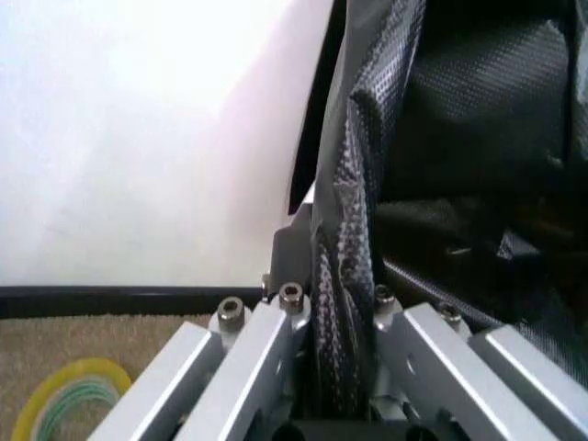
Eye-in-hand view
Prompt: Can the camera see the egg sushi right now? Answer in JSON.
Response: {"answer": false}

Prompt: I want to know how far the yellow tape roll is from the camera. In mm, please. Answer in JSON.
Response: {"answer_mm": 369}

